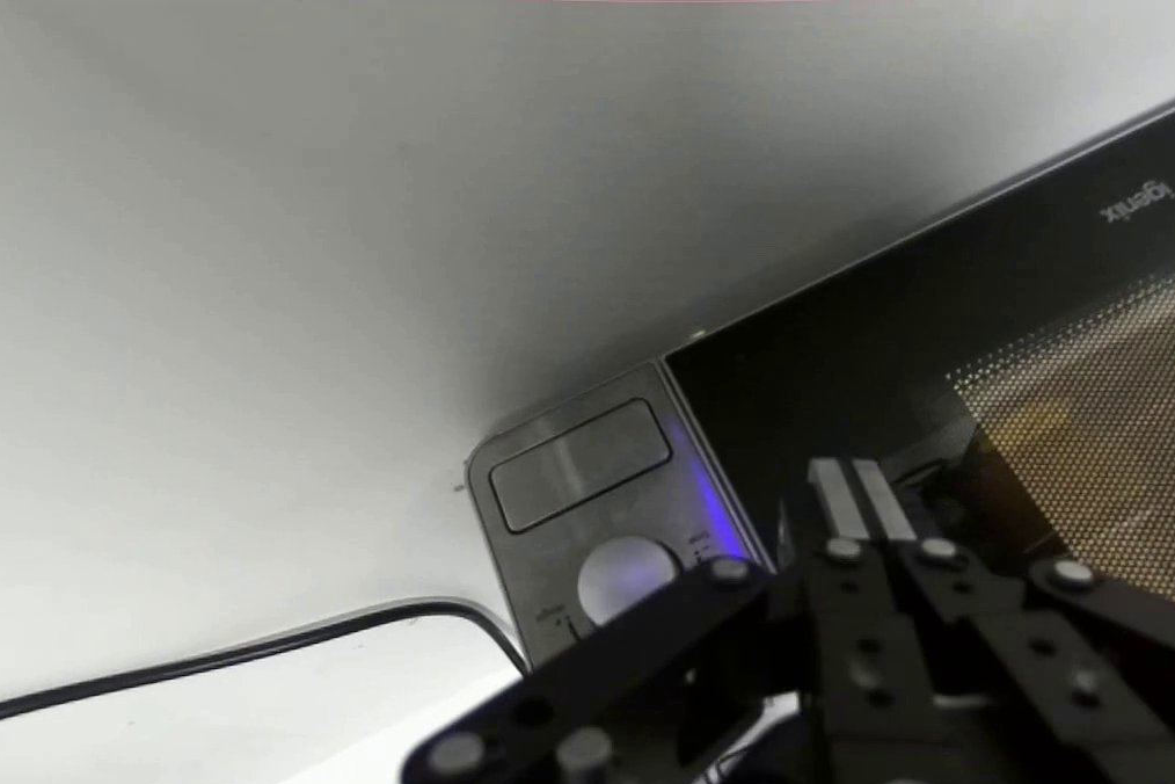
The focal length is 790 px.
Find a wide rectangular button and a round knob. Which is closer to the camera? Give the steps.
Wide rectangular button: pixel (579, 463), depth ~ 26.7 cm
Round knob: pixel (626, 576), depth ~ 23.9 cm
Comparison: 23.9 < 26.7
Closer to the camera: round knob
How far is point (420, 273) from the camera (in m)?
0.218
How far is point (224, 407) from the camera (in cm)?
22.8
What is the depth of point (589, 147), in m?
0.208
